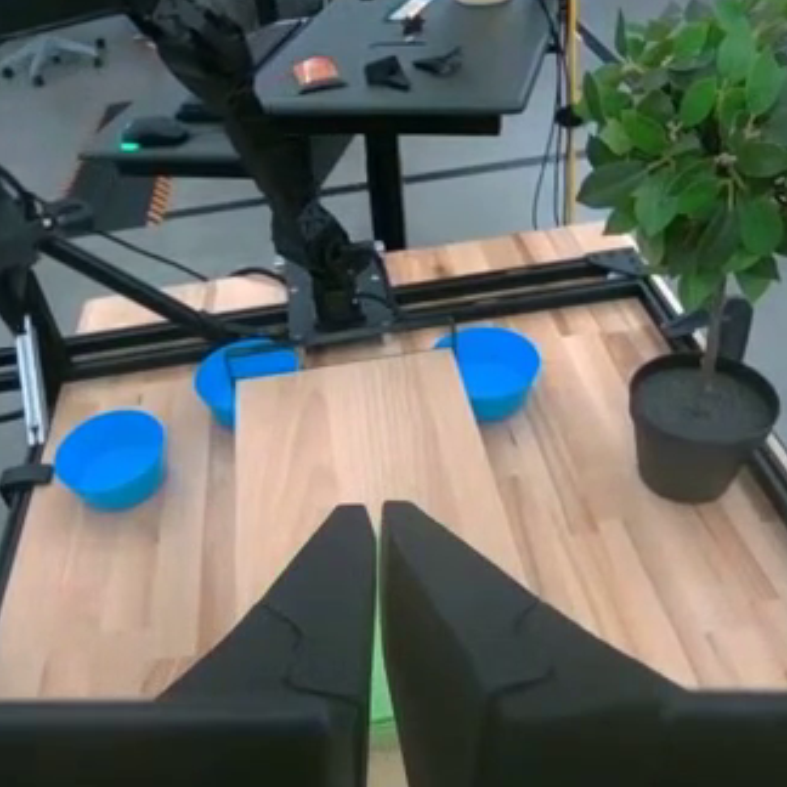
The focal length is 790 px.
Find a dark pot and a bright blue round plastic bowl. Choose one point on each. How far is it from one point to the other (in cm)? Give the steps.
Dark pot: pixel (700, 421), depth ≈ 68.1 cm
Bright blue round plastic bowl: pixel (110, 448), depth ≈ 87.0 cm
Difference in the image plane ≈ 55.7 cm
Depth difference = 87.0 - 68.1 = 18.9 cm
Distance = sqrt(difference in the image plane^2 + depth difference^2) = sqrt(55.7^2 + 18.9^2) = 58.8 cm
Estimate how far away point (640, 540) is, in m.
0.70
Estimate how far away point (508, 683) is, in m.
0.06
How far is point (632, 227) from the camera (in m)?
0.51
